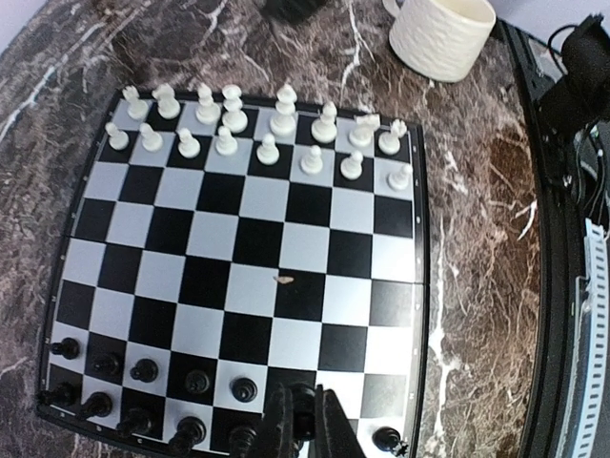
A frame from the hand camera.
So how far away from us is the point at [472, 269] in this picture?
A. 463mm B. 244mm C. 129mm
B

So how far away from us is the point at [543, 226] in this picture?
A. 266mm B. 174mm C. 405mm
A

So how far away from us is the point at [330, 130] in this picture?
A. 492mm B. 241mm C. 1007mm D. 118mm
B

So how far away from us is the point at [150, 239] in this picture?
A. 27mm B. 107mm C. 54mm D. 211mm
D

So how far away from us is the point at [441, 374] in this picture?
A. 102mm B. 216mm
B

